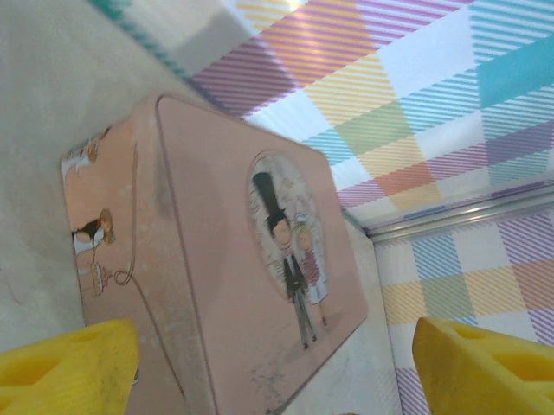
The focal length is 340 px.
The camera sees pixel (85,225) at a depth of 0.19 meters.
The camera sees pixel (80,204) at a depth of 0.19 meters.
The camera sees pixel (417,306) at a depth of 0.74 meters.
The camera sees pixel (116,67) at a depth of 0.26 meters.
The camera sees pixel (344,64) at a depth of 0.36 meters.
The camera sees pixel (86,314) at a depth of 0.19 meters.
